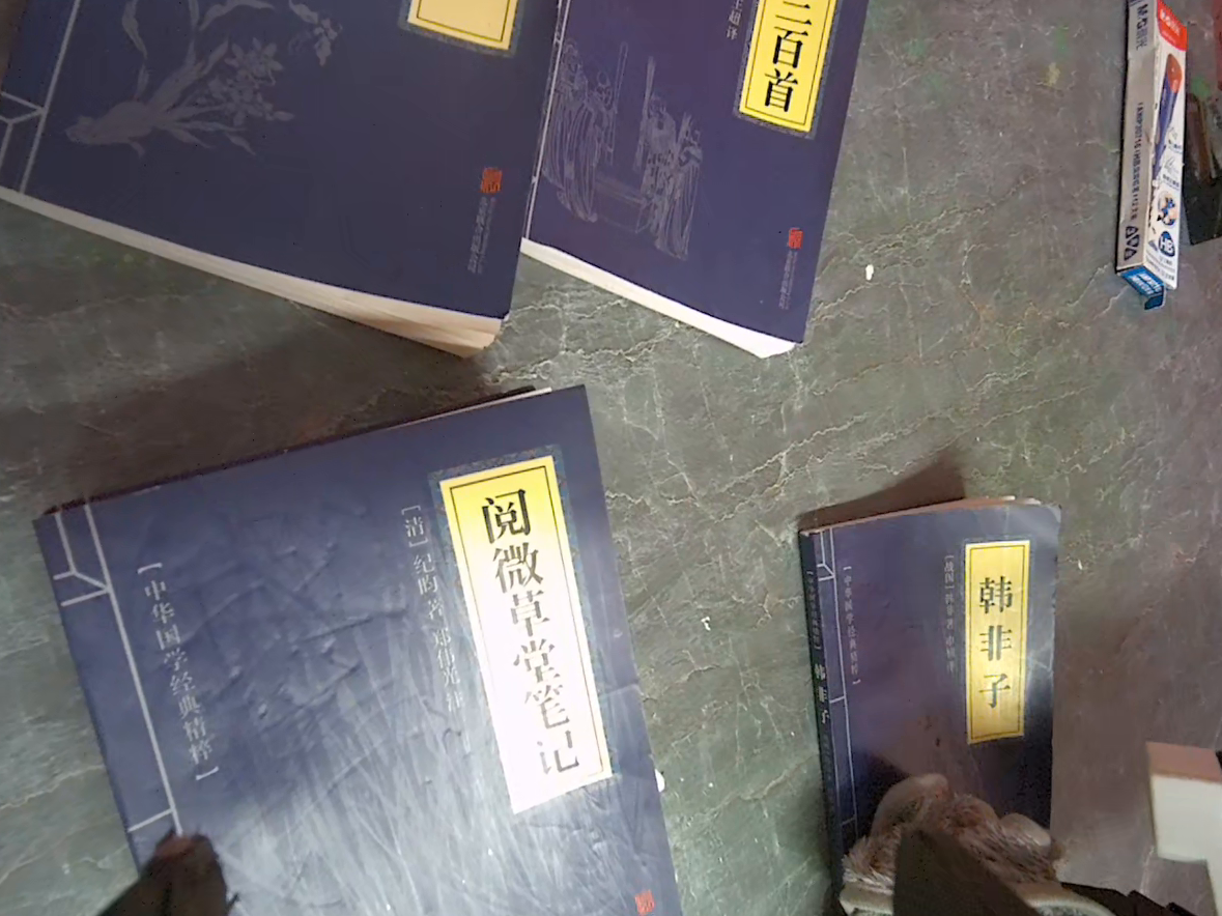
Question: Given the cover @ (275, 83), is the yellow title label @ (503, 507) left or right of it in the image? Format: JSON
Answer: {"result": "right"}

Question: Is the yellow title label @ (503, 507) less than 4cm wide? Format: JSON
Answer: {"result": true}

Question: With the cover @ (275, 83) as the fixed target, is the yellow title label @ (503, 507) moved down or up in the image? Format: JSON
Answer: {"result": "up"}

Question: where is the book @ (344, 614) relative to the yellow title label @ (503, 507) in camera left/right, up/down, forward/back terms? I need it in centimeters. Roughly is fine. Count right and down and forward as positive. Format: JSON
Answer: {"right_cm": -4, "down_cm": 2, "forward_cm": -1}

